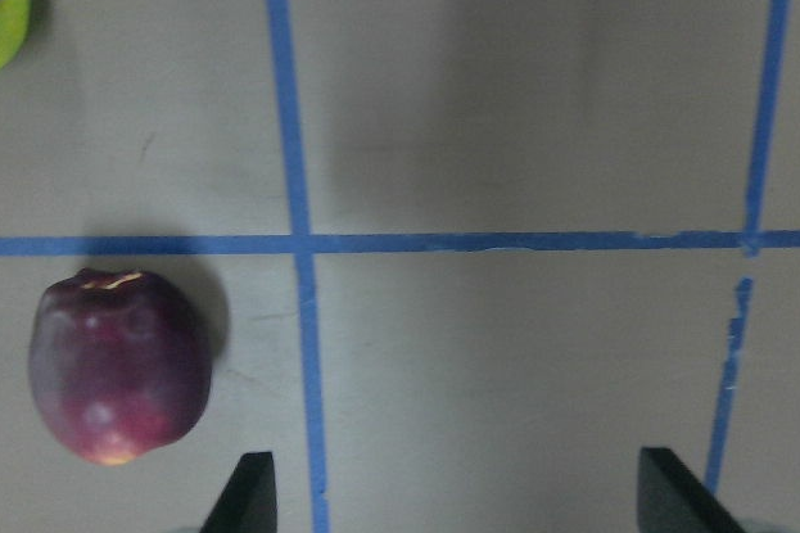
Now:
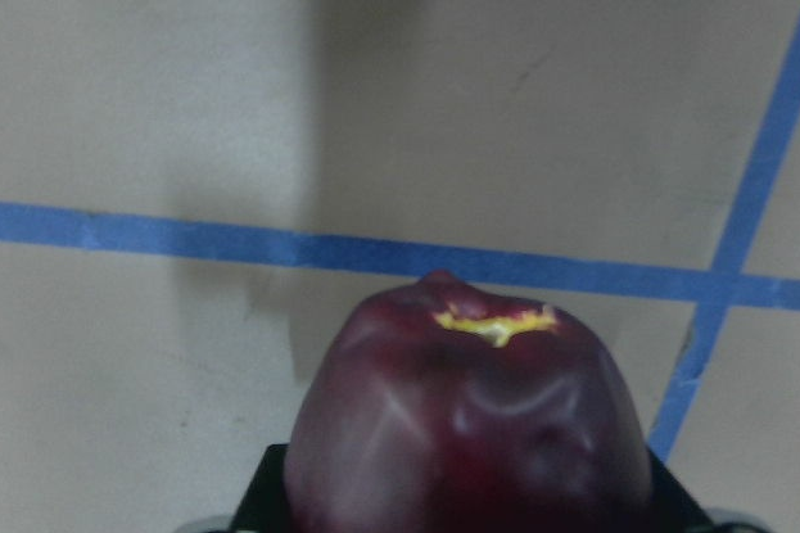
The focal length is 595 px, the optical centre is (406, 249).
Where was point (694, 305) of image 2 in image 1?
[290, 255]
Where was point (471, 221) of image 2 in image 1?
[145, 223]
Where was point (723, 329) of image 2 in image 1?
[315, 267]
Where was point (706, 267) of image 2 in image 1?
[289, 233]
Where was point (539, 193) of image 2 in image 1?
[176, 204]
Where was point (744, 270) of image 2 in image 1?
[311, 232]
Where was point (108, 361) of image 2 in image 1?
out of view
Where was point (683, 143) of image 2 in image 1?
[244, 168]
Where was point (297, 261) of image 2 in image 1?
[60, 254]
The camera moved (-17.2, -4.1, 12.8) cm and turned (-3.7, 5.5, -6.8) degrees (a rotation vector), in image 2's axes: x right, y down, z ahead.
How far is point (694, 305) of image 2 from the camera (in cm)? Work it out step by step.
In image 1: (290, 255)
Lens distortion: small
Without the rotation = (290, 255) rotated by (3.7, -5.5, 6.8) degrees = (232, 199)
Shift in x = 232 - 694 = -462 px
Pixels from centre = 232 - 406 = -174 px
Depth = (focal length · move right - pixels from centre · move ahead) / shift = (595 · (-17.2) - (-174) · 12.8) / (-462) = (-10234 - (-2227.2)) / (-462) = -8006.8 / (-462) = 17.3 cm
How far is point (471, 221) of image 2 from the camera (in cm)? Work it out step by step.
In image 1: (145, 223)
Lens distortion: small
Without the rotation = (145, 223) rotated by (3.7, -5.5, 6.8) degrees = (79, 146)
Shift in x = 79 - 471 = -392 px
Pixels from centre = 79 - 406 = -327 px
Depth = (focal length · move right - pixels from centre · move ahead) / shift = (595 · (-17.2) - (-327) · 12.8) / (-392) = (-10234 - (-4185.6)) / (-392) = -6048.4 / (-392) = 15.4 cm
